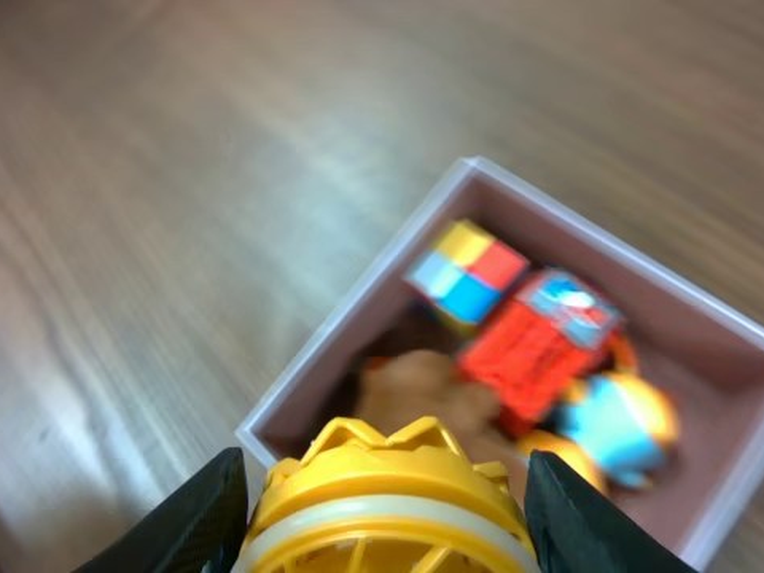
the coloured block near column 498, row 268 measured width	2.3 cm
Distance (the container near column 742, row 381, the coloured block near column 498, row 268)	14.2 cm
